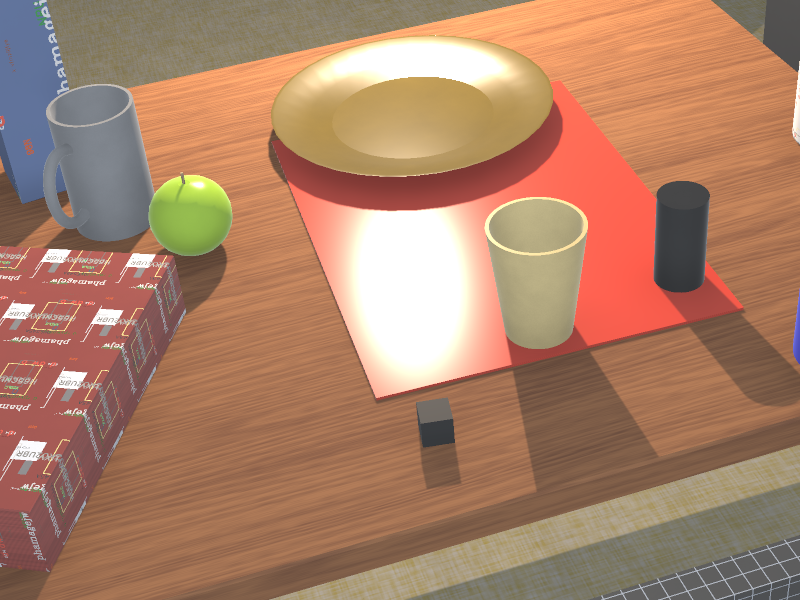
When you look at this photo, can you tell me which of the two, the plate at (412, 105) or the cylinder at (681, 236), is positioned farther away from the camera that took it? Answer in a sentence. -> The plate is deeper.
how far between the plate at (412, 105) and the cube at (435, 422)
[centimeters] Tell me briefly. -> Straight line: 46.3 centimeters.
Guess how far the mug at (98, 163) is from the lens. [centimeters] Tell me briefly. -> 113.1 centimeters or so.
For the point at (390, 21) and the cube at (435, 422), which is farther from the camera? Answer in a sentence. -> I think the point at (390, 21).
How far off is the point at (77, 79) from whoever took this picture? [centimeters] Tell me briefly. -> 273.0 centimeters, roughly.
